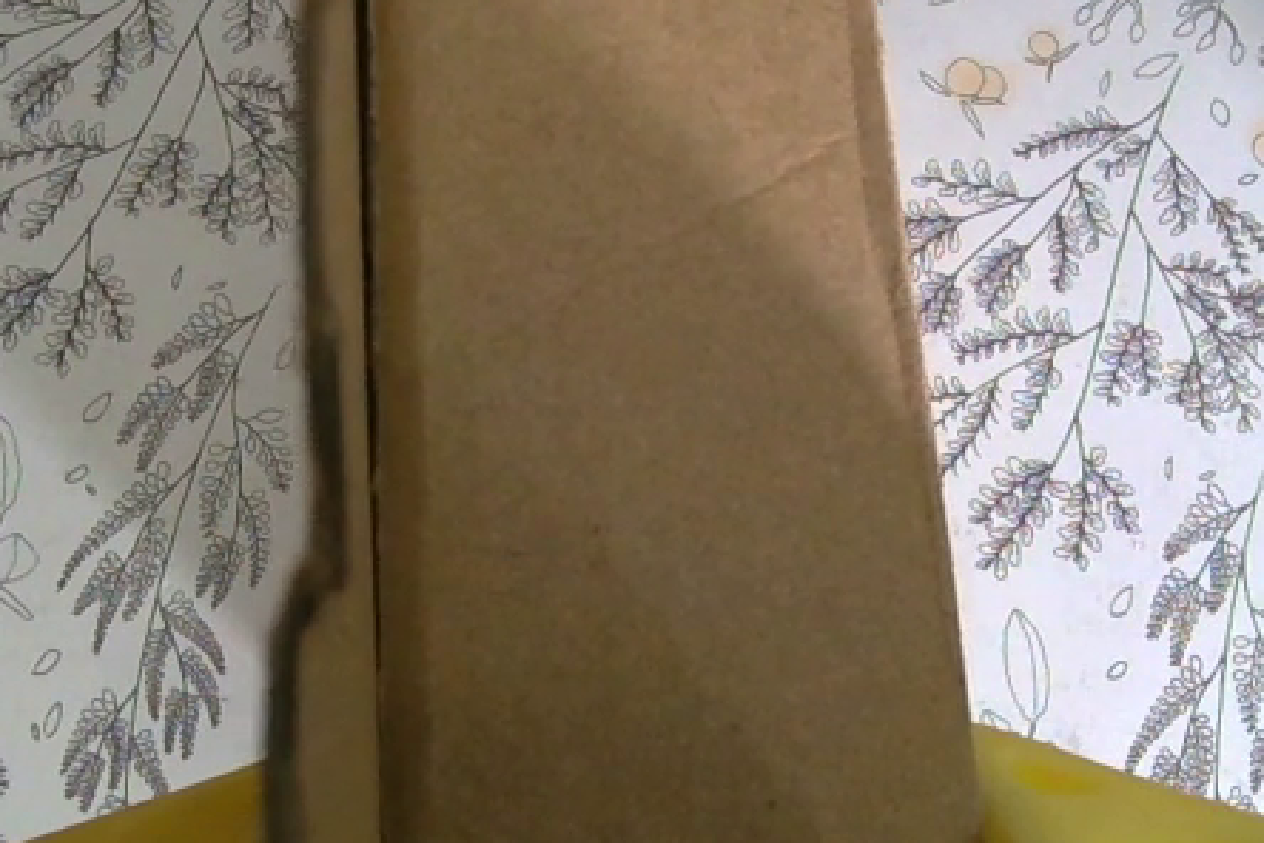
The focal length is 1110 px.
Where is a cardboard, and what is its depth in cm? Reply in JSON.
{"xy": [687, 807], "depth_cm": 6.8}
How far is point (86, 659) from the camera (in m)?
0.202
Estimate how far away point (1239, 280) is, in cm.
23.4
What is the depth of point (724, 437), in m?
0.074
